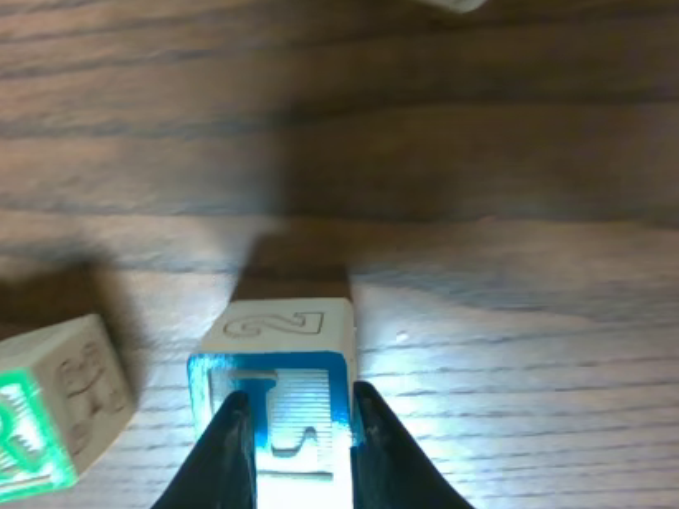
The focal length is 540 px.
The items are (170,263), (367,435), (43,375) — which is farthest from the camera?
(170,263)

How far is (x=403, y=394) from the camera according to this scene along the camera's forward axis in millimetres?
130

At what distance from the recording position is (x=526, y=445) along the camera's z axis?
5.16 inches

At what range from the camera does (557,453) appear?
131 millimetres

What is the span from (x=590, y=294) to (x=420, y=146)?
0.05 m

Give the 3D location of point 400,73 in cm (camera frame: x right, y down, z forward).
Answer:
(1.3, -3.8, 11.3)

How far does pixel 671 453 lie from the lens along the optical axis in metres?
0.13

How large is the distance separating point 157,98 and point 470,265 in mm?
79

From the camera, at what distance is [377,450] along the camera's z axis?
7.2cm

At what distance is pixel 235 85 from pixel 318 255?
0.138 ft

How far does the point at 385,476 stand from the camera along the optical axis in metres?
0.07

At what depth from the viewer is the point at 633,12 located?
0.11m

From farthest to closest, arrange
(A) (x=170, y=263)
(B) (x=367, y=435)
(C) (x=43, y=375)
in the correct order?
(A) (x=170, y=263)
(C) (x=43, y=375)
(B) (x=367, y=435)

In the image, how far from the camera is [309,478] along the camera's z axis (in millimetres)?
95

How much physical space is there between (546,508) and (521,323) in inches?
1.86

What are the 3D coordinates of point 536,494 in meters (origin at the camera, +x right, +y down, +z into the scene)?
(0.046, 0.057, 0.134)

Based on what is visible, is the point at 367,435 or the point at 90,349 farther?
the point at 90,349

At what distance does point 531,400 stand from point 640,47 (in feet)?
0.26

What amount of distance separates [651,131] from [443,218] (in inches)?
1.74

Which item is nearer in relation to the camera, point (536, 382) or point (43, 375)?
point (43, 375)

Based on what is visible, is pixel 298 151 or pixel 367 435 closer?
pixel 367 435

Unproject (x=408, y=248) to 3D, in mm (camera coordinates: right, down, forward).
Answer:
(15, -1, 122)

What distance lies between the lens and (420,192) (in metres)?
0.12
